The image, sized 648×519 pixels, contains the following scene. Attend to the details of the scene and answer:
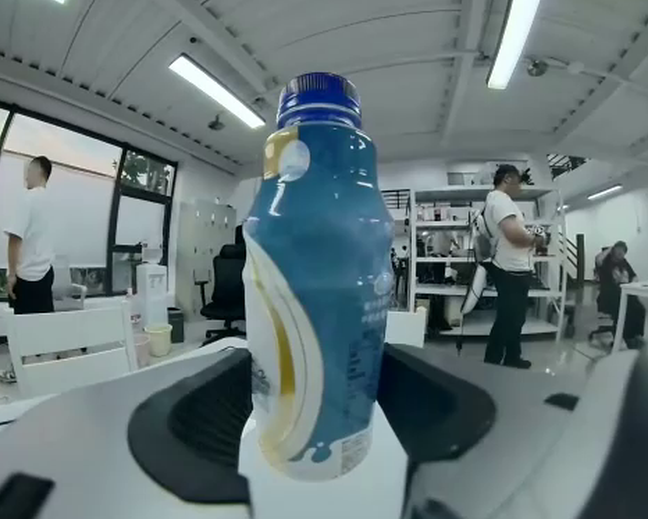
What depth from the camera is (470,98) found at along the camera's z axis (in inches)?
72.19

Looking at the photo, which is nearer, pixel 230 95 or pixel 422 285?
pixel 230 95

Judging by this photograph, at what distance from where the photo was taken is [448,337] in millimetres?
2444

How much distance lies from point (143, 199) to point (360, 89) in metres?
3.41

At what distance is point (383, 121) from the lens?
256.8 cm

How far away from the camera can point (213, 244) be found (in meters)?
3.06

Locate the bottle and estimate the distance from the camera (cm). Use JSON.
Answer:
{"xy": [317, 284], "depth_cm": 6.0}

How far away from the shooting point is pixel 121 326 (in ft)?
1.50

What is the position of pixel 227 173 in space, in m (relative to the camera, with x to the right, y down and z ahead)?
(-1.974, -1.759, 3.824)

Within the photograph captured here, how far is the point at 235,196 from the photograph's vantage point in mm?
4107

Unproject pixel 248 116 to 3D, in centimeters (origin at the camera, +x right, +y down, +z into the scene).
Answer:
(-80.6, -154.6, 188.4)

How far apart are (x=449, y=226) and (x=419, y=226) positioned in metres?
0.37

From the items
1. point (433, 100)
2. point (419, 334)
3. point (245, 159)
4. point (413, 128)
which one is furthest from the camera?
point (245, 159)

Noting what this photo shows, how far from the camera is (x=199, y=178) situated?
3.24 meters

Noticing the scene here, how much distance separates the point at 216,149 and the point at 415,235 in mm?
3575

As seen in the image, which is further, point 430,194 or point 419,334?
point 430,194

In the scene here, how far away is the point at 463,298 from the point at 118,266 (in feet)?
15.04

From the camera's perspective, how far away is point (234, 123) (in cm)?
251.1
